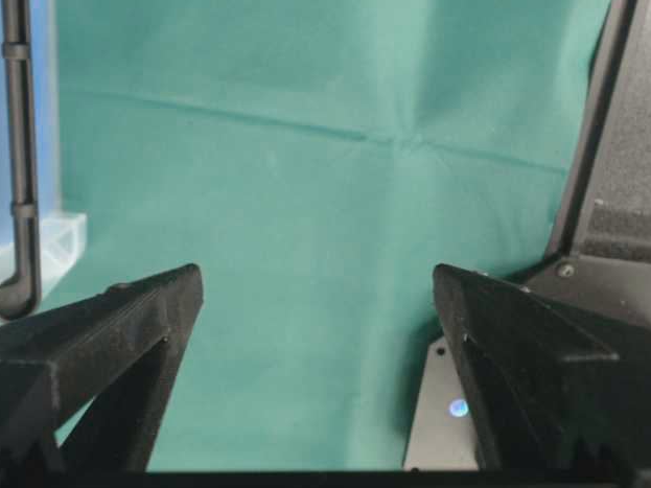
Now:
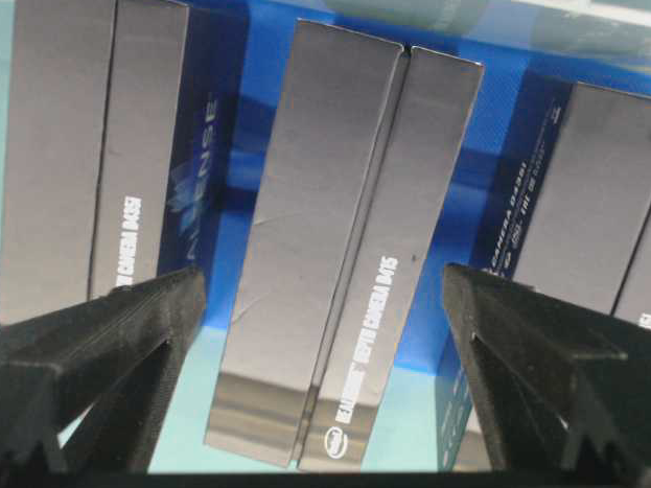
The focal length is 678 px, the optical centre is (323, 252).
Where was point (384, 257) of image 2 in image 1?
out of view
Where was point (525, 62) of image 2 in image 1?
out of view
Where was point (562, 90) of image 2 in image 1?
out of view
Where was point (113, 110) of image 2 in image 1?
out of view
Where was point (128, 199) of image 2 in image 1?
out of view
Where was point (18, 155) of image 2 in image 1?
out of view
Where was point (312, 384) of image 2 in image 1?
out of view
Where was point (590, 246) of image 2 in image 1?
out of view
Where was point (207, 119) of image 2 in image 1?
out of view
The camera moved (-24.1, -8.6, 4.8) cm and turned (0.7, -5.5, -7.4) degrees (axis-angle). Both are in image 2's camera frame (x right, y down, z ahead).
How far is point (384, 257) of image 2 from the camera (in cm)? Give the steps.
Same point in image 1: out of view, so can't triangulate
Depth by eye ~ 20.4 cm
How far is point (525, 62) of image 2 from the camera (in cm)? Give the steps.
Same point in image 1: out of view, so can't triangulate
Depth by eye ~ 26.6 cm
